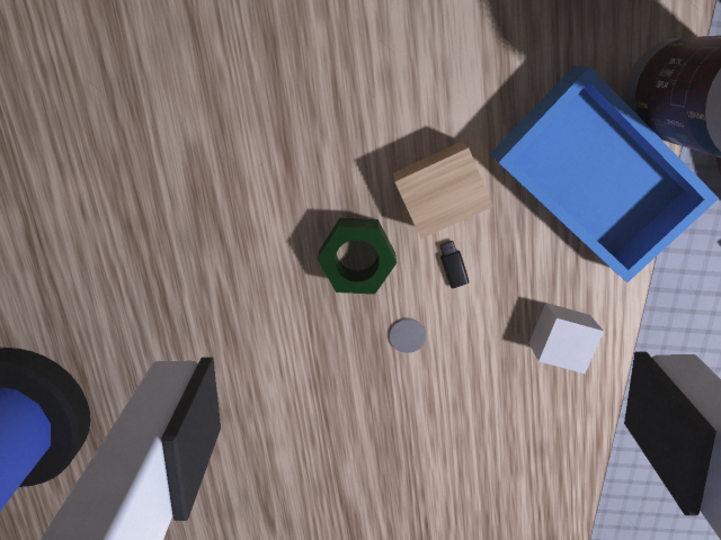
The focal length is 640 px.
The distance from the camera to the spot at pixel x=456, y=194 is 0.34 m.
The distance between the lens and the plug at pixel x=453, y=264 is 0.37 m.
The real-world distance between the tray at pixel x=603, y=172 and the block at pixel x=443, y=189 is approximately 0.09 m.
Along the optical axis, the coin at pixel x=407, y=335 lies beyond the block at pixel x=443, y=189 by 0.05 m.
